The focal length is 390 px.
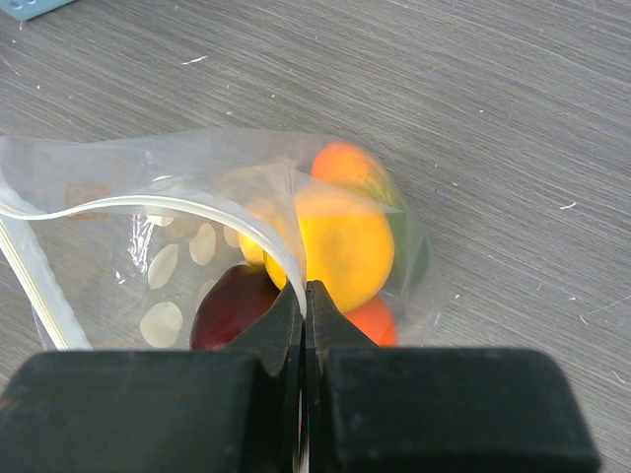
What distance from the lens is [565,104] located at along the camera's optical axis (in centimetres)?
30.7

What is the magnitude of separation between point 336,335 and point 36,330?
1.246 feet

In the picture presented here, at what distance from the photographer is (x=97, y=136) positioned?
360 mm

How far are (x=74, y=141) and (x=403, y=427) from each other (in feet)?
1.372

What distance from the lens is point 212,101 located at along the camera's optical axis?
347mm

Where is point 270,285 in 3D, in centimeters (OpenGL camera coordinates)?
(-2.4, -2.7, -23.8)

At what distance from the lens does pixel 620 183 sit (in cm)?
29.8

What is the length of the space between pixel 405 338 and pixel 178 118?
0.906 feet

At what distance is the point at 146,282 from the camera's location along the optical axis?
1.206ft

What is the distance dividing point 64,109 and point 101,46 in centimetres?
6.9

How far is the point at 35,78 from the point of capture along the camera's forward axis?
37.2 cm

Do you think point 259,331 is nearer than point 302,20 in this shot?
Yes

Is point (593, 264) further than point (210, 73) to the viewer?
No

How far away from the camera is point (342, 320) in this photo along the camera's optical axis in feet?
0.330

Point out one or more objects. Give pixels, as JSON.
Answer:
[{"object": "clear zip-top bag", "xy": [149, 246]}, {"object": "zipper strip", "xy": [119, 202]}]

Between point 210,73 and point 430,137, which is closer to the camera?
point 430,137

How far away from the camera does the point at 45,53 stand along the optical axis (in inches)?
14.66

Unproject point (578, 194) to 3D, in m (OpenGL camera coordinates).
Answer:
(0.211, 0.037, -0.302)
